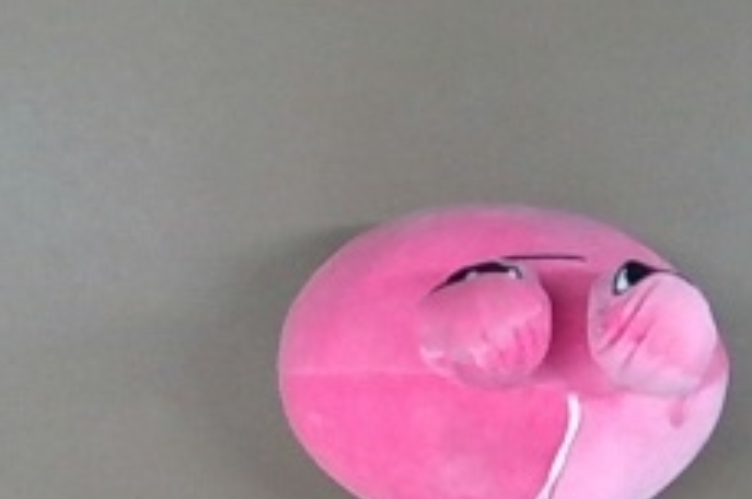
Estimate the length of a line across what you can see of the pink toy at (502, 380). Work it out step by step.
Physical size ~ 18.4 cm
Edges: (280, 380), (727, 380)
Size in pixels = 727 - 280 = 447 px
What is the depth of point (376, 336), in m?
0.509
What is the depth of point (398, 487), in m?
0.536
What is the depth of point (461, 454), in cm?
50.7
